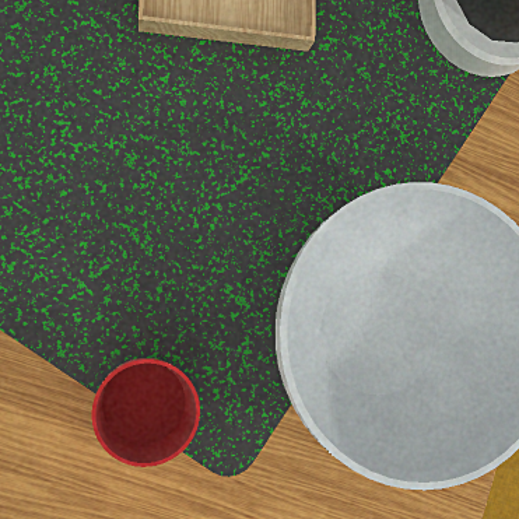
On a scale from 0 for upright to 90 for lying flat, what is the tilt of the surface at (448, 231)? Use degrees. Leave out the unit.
30

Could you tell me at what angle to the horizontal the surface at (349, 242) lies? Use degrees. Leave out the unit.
49

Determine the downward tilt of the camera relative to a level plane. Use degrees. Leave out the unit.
76

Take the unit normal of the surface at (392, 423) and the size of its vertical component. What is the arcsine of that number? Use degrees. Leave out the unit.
46

